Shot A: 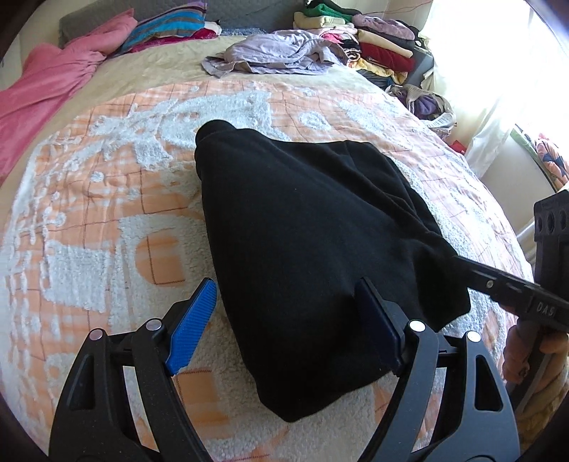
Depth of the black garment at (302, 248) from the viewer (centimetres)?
12.5
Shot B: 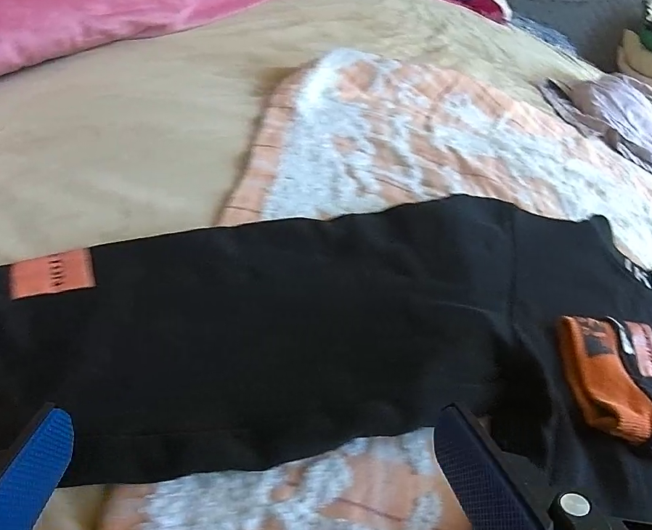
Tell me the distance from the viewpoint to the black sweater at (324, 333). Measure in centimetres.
20.6
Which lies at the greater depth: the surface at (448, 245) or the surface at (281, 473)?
surface at (448, 245)
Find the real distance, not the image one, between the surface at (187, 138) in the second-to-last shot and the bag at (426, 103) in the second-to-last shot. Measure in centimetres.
153.2
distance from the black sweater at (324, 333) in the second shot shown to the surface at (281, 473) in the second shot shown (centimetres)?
6.9
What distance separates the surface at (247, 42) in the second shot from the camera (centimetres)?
52.0
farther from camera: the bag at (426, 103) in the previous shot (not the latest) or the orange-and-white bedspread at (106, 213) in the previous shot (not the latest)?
bag
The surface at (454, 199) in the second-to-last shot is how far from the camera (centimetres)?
29.9
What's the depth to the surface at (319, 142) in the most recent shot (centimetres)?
34.1
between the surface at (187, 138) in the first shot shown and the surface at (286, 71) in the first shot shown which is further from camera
surface at (286, 71) in the first shot shown
